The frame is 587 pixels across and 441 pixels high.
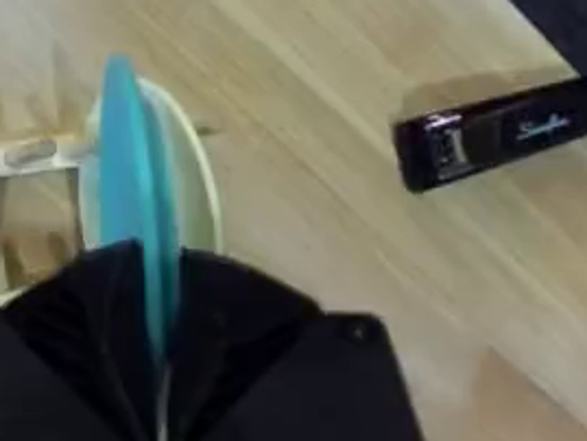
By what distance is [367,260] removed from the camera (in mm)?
460

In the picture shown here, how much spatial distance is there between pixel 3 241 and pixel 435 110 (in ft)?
0.861

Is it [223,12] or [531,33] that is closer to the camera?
[223,12]

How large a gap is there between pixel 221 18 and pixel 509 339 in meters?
0.261

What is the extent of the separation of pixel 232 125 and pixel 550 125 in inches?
6.52

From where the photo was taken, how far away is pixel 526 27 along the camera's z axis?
52.3 cm

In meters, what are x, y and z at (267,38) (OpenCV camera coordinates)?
(-0.015, -0.097, 0.428)

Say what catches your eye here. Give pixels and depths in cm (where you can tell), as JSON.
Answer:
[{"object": "teal plate", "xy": [127, 191]}, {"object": "cream plate", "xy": [193, 182], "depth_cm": 28.0}, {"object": "dish rack", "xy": [18, 223], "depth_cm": 35.6}]

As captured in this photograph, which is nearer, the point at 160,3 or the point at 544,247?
the point at 160,3

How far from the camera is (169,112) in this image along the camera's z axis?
11.29 inches

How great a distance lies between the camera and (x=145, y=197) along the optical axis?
0.186 metres

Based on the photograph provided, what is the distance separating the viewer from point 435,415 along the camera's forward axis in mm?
483

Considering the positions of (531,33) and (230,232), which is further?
(531,33)

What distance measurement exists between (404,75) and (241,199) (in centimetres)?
12.8

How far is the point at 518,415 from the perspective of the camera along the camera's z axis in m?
0.515

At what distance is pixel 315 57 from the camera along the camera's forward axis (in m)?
0.443

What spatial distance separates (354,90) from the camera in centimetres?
45.7

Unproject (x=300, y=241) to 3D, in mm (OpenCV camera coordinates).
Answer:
(2, 11, 437)
